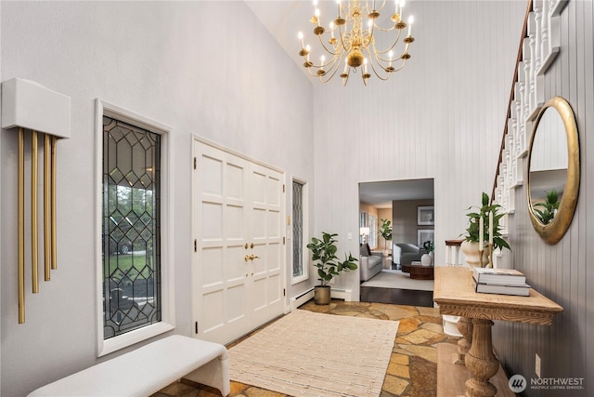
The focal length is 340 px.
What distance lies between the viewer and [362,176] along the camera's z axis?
5812mm

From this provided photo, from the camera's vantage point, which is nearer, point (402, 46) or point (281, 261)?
point (281, 261)

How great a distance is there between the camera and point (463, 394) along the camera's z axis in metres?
2.21

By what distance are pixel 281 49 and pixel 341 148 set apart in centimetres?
190

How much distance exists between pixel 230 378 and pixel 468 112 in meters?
4.80

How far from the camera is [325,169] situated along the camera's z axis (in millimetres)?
6094

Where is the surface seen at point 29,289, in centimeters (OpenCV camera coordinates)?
(-144, 49, 183)

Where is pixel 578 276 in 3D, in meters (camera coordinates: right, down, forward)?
(1.20, 0.33, 1.46)

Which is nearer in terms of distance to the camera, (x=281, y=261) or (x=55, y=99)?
(x=55, y=99)

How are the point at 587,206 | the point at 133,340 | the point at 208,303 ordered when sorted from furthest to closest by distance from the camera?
the point at 208,303, the point at 133,340, the point at 587,206

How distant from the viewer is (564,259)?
160 cm

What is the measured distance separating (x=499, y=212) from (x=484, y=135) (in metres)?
2.51

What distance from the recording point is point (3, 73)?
1.76m

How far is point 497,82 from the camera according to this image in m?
4.99

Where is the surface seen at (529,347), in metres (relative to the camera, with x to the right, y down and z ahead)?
(1.41, 0.90, 2.06)

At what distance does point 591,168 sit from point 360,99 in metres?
4.79

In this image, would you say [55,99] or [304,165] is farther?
[304,165]

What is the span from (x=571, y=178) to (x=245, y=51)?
141 inches

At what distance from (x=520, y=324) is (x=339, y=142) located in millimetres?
4226

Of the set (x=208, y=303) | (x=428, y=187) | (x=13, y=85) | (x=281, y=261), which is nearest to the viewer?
(x=13, y=85)

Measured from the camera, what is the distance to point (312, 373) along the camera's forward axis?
2863mm

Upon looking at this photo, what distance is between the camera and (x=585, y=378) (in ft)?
4.51

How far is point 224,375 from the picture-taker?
2467mm
